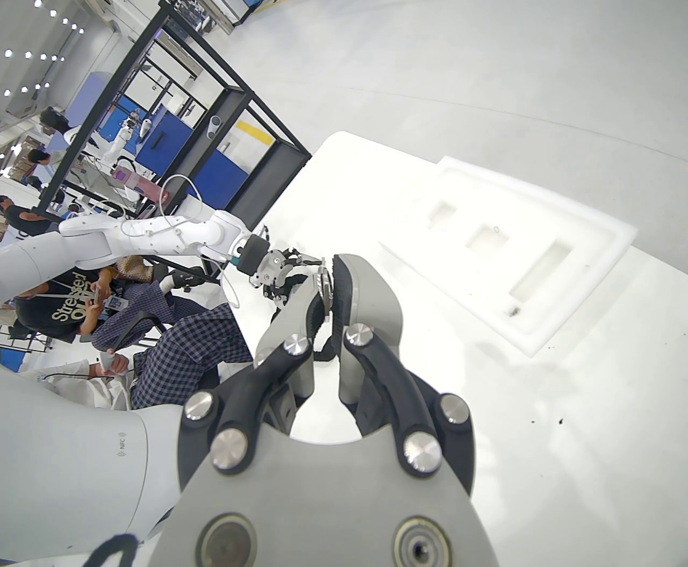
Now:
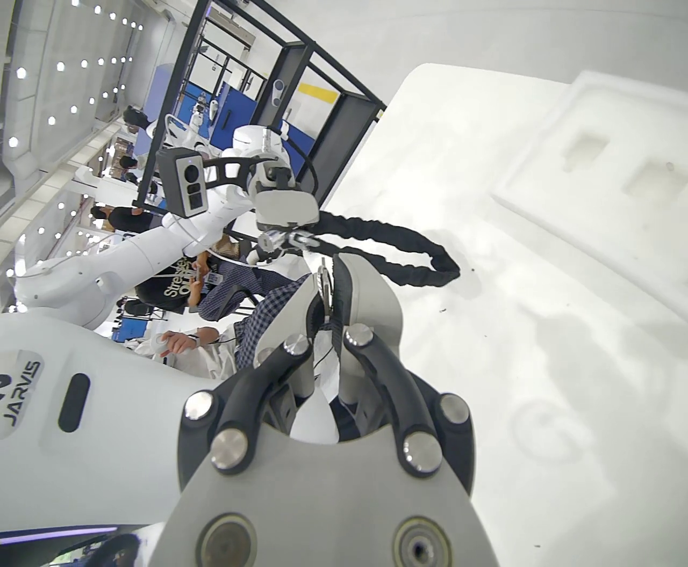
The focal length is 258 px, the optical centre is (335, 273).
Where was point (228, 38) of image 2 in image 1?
[174, 64]
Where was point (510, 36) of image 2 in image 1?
[421, 119]
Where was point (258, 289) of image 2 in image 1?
[169, 317]
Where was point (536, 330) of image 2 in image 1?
[407, 351]
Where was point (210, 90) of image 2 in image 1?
[146, 108]
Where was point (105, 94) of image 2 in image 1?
[24, 89]
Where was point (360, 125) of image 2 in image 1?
[290, 170]
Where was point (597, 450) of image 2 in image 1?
hidden
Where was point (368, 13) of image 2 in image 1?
[312, 75]
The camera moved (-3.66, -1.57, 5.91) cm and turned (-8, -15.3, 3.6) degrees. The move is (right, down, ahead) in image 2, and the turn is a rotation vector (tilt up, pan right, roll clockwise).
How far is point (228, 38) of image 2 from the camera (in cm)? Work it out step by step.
Match in image 1: (174, 64)
Lens distortion: too large to triangulate
Depth by eye ≈ 397.9 cm
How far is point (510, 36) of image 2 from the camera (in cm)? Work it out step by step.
Match in image 1: (421, 119)
Lens distortion: too large to triangulate
Depth by eye ≈ 105.6 cm
